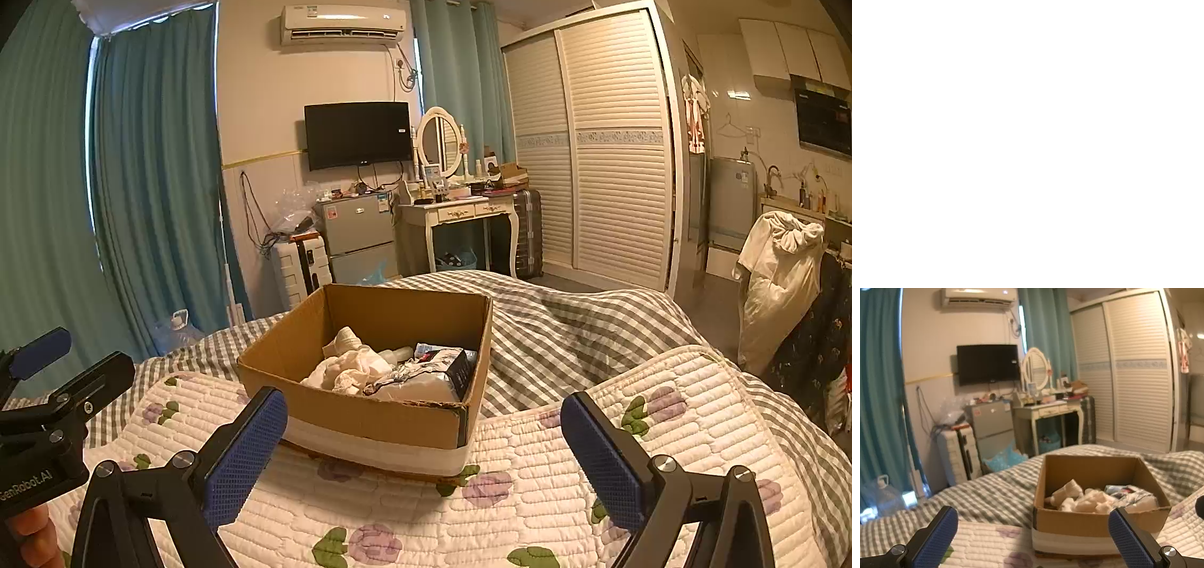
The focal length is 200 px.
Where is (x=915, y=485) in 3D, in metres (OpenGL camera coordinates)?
(-1.110, -0.509, -1.596)

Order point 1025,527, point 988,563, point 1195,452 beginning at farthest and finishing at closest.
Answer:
point 1195,452, point 1025,527, point 988,563

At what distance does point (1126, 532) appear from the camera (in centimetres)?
8.1

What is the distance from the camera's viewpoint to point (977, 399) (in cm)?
187.1

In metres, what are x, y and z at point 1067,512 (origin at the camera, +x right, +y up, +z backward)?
(0.046, -0.109, -0.238)

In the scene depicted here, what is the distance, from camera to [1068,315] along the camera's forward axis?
2579 millimetres

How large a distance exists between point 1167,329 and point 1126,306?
0.578 meters

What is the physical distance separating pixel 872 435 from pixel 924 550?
2024 millimetres

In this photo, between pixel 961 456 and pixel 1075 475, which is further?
pixel 961 456

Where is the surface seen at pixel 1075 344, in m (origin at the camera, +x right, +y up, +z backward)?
(0.627, 1.255, -2.714)

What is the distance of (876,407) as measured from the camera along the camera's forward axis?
1.447 m

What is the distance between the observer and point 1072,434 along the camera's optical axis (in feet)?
8.314

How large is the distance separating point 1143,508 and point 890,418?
2034mm

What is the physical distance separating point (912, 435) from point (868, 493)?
756 mm

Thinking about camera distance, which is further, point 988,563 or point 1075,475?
point 1075,475

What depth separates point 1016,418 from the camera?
6.949 feet

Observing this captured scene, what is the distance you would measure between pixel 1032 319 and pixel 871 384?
2.001 m

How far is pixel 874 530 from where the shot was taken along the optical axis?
29.0 cm

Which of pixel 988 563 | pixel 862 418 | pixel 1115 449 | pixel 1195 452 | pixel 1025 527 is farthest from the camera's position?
pixel 862 418

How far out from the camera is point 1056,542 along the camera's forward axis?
0.838ft

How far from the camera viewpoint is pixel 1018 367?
223.7cm

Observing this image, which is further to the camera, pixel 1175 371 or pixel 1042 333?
pixel 1042 333

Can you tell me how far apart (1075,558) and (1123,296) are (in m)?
2.632
